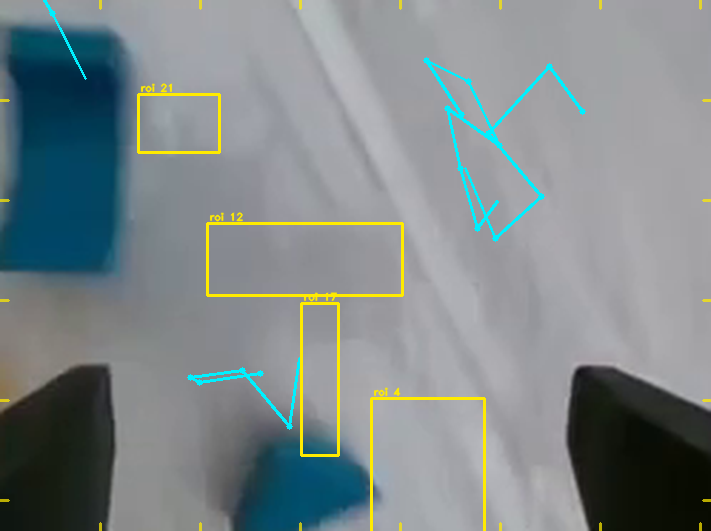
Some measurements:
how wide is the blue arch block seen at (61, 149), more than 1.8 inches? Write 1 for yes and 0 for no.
0

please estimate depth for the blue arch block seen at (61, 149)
Approximately 9.7 inches.

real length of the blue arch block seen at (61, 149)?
Approximately 2.3 inches.

